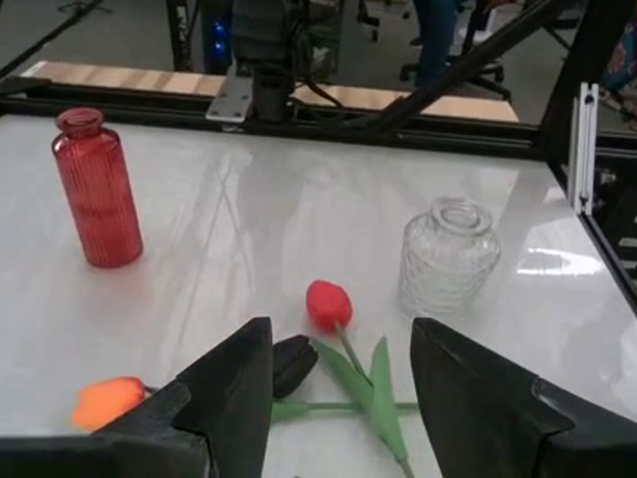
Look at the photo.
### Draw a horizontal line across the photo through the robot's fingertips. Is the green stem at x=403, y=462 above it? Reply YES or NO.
NO.

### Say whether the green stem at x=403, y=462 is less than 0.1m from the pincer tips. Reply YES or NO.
NO.

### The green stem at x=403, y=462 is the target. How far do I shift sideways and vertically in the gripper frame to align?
Right by 0.056m, down by 0.170m.

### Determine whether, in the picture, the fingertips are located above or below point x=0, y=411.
Above.

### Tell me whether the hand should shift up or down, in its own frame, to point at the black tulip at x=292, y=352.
Down.

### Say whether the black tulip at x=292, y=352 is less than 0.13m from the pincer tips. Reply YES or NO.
NO.

